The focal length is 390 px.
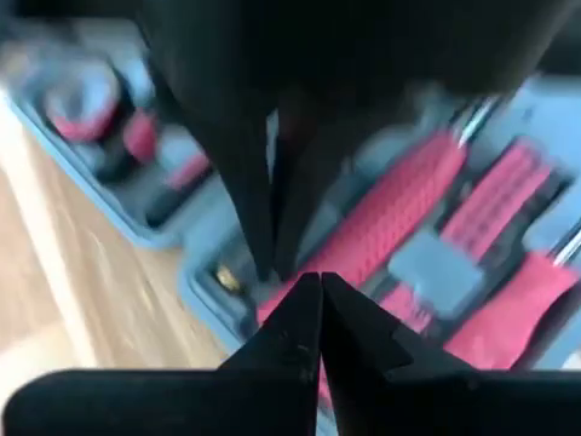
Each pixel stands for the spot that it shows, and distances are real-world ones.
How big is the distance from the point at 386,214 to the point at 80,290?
144 mm

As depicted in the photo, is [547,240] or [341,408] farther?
[547,240]

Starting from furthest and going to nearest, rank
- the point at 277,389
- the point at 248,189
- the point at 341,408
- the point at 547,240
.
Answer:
the point at 547,240 → the point at 248,189 → the point at 341,408 → the point at 277,389

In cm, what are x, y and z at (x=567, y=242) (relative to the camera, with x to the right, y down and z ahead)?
(9.9, 0.9, 14.1)

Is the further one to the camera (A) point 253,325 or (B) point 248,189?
(A) point 253,325

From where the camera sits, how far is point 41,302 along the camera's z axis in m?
0.18

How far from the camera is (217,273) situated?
0.16 metres

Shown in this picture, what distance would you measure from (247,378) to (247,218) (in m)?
0.09

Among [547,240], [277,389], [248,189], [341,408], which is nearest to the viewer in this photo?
[277,389]

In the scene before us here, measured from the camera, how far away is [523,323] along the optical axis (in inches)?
5.34

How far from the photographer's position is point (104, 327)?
0.18 m

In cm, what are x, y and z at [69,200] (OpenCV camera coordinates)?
(-11.3, -0.9, 19.8)

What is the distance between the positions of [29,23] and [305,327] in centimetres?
9.4

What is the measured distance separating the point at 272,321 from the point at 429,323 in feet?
0.28

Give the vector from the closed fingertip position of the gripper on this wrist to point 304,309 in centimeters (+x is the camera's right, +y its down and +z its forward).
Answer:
(-0.5, -0.1, -3.0)

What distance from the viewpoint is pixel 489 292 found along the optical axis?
14.1 centimetres

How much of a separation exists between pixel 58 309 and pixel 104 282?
25 millimetres

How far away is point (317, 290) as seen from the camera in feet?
0.30

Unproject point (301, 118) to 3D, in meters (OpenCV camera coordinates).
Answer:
(0.003, -0.025, 0.098)

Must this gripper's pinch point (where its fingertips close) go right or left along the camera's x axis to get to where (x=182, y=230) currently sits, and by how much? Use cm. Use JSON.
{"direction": "left", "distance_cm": 5.4}

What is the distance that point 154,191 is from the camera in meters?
0.17

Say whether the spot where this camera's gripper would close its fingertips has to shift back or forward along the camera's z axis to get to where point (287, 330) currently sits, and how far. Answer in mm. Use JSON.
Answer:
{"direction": "back", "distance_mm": 39}

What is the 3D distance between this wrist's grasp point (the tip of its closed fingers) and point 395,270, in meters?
0.05

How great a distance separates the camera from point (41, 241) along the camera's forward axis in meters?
0.19

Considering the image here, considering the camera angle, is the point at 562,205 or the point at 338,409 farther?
the point at 562,205

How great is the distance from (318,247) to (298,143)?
0.06 meters

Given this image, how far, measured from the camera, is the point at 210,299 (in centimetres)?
15.5
